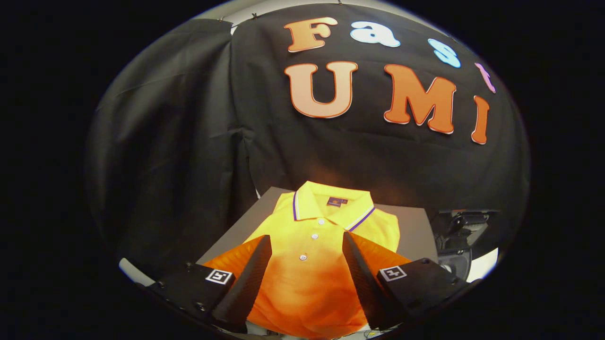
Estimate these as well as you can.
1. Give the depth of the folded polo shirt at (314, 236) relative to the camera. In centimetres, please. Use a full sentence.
The folded polo shirt at (314, 236) has a depth from the camera of 25 centimetres.
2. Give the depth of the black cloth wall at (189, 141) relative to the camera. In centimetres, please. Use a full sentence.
The black cloth wall at (189, 141) has a depth from the camera of 50 centimetres.
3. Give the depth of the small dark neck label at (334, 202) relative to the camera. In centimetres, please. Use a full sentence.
The small dark neck label at (334, 202) has a depth from the camera of 34 centimetres.
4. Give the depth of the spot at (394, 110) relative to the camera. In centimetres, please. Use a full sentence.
The spot at (394, 110) has a depth from the camera of 50 centimetres.
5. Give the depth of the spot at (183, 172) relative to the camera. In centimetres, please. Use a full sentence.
The spot at (183, 172) has a depth from the camera of 50 centimetres.
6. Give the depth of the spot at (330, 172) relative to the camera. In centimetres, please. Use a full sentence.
The spot at (330, 172) has a depth from the camera of 76 centimetres.
